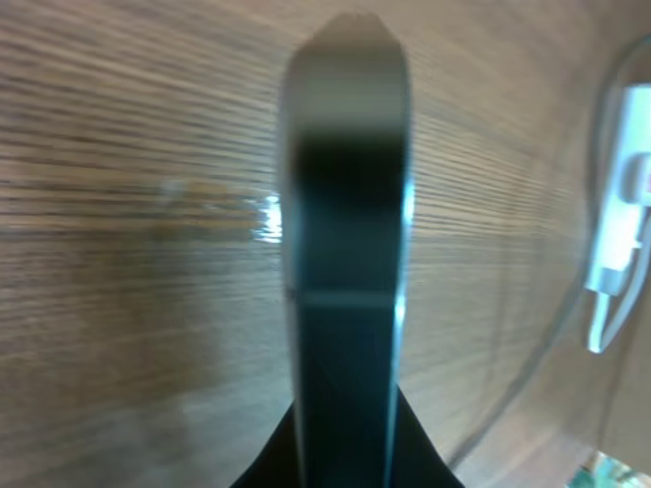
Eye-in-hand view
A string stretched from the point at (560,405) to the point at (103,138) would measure 54.2 cm.
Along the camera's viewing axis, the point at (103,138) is 11.1 cm out.
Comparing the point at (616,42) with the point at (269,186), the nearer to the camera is the point at (269,186).
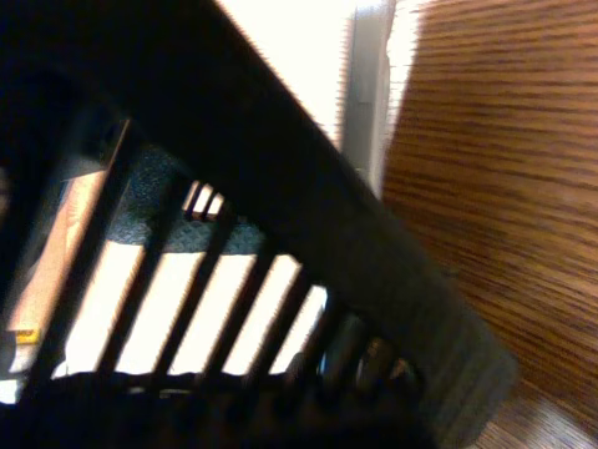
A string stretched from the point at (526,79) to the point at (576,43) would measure 1.2 cm.
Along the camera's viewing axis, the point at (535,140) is 9.3 cm out.
